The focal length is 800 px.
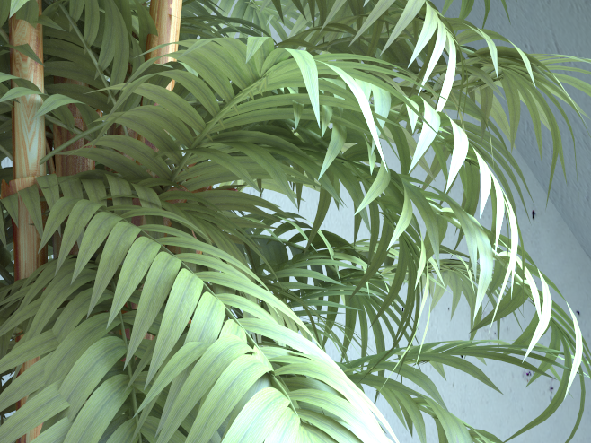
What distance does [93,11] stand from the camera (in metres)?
0.57

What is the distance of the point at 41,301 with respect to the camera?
0.44 meters

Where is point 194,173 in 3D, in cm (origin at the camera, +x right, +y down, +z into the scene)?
(-7, -3, 57)

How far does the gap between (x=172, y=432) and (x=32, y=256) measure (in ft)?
0.90

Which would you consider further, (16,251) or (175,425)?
(16,251)

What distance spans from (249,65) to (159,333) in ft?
0.50

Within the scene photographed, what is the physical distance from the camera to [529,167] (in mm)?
1906

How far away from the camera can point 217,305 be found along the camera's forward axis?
397 millimetres

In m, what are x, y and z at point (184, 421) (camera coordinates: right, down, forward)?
(-0.05, 0.09, 0.36)

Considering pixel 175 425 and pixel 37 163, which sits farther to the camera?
pixel 37 163

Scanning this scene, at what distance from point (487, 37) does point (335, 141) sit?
9.6 inches

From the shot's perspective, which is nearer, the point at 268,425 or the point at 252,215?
the point at 268,425

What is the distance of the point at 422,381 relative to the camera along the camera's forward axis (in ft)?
1.93

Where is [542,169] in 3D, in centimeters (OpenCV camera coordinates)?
(57, -12, 187)

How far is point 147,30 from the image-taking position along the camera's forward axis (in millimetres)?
583

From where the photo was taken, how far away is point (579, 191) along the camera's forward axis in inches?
70.8

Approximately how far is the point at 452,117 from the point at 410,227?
4.58 feet

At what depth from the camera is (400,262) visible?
0.59 m

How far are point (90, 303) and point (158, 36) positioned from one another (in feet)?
0.84

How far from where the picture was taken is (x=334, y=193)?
19.3 inches

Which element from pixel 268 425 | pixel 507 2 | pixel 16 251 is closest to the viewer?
pixel 268 425

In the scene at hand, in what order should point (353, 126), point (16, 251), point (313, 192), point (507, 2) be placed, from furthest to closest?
point (313, 192)
point (507, 2)
point (16, 251)
point (353, 126)

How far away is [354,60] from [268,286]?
0.25 metres
